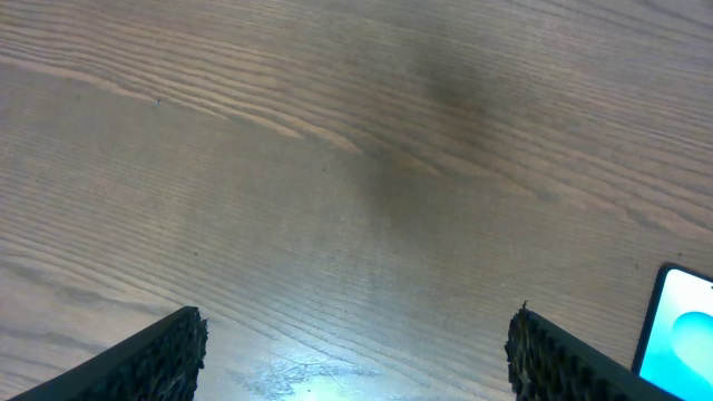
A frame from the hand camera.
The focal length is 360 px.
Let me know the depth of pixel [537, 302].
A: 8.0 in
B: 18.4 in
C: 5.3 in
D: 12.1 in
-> D
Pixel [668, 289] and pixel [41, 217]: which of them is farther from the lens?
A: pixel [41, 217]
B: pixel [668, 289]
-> A
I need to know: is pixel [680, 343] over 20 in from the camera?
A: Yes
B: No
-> B
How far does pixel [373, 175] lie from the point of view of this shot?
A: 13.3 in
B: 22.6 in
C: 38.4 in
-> A
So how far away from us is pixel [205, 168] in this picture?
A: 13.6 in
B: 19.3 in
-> A
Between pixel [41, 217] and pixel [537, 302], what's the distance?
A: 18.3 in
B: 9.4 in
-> A
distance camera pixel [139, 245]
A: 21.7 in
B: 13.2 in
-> B
